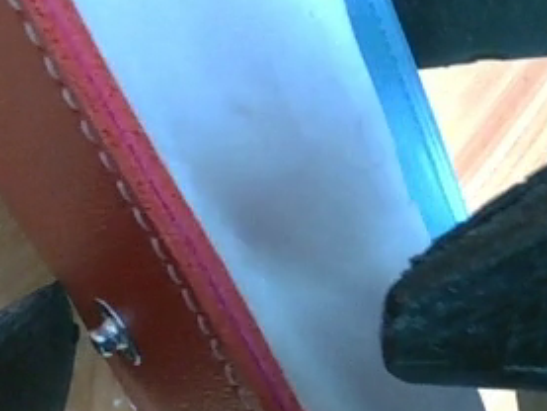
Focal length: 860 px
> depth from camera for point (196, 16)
roughly 0.106 m
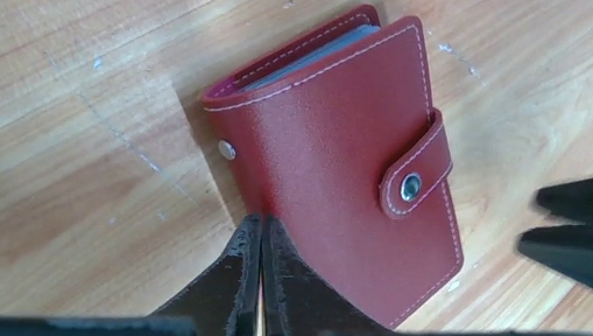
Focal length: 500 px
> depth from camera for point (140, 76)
roughly 0.140 m
